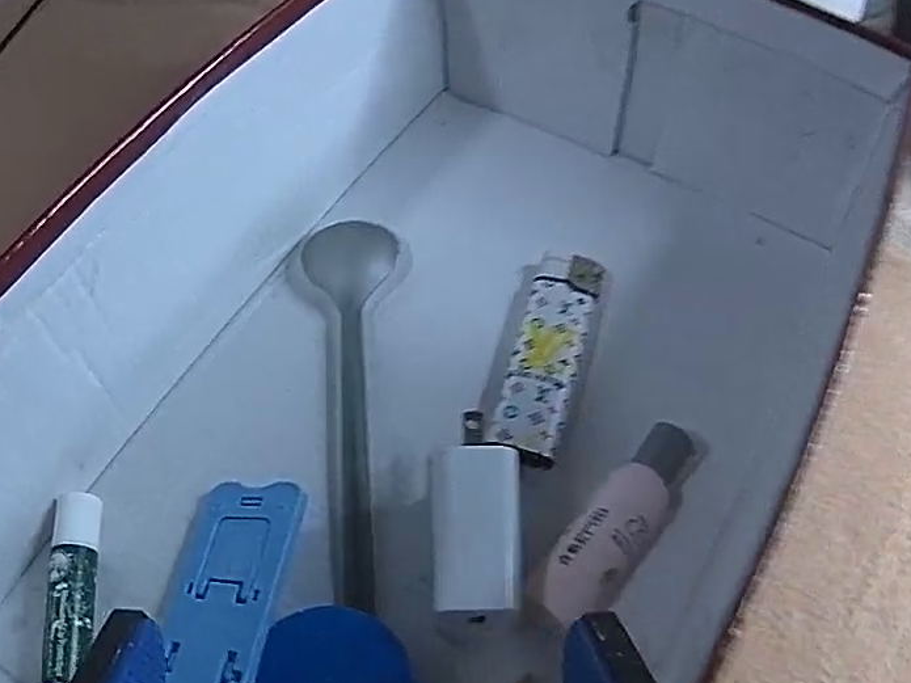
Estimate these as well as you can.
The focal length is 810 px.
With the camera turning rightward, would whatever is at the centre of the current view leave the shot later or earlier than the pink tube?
Earlier.
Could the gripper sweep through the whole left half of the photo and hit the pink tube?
No.
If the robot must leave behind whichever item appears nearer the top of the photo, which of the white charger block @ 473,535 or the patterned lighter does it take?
The white charger block.
